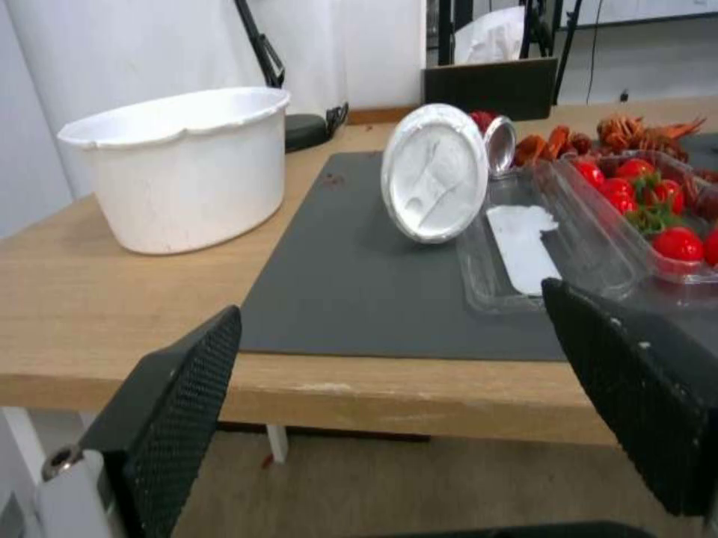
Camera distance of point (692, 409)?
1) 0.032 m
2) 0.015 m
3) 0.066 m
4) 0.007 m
3
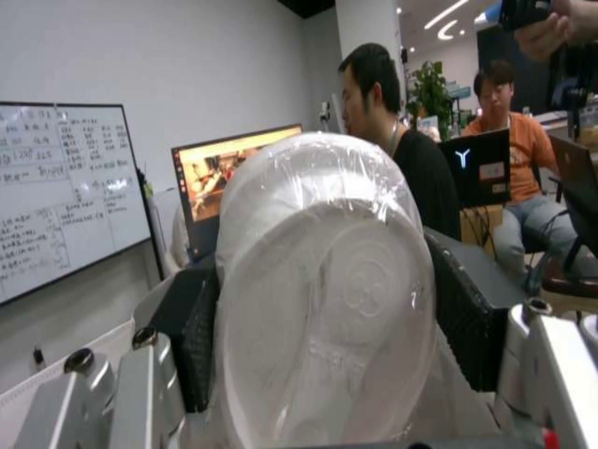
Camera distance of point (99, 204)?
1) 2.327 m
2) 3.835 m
1
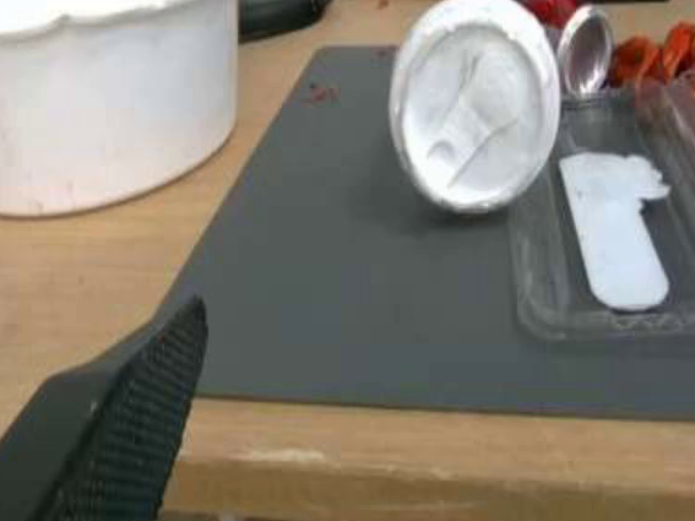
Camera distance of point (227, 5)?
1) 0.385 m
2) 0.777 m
1
